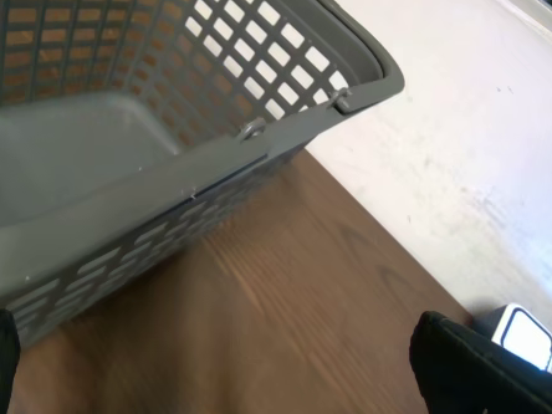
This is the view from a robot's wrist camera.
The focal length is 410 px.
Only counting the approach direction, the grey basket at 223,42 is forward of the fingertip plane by 0.39 m.
